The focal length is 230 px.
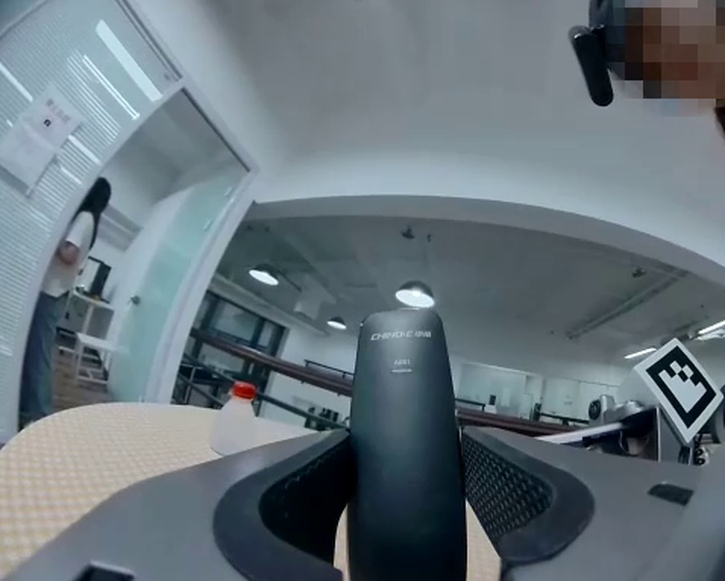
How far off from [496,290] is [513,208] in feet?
11.797

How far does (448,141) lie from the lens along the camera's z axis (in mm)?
1499

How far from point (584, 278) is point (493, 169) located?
3398 mm

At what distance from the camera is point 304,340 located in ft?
21.945

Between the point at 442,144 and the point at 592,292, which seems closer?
the point at 442,144

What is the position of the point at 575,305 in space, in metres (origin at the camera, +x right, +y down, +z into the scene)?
(4.437, 0.211, 3.549)

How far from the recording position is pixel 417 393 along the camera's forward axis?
0.091m

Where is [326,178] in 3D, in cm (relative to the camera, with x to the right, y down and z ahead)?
(-29.4, -88.0, 174.8)

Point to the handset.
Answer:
[407, 489]

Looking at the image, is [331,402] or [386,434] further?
[331,402]

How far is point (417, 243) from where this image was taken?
3.711 meters

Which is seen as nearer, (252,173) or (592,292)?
(252,173)

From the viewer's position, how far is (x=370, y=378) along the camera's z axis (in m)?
0.102

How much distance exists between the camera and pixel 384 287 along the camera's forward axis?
5562mm

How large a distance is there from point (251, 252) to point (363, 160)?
12.137 feet

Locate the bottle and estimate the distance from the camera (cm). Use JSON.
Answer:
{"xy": [237, 416], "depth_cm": 28.4}

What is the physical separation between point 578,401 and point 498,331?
3.084 meters

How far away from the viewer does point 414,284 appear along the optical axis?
2791 mm

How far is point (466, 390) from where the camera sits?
214.75 inches
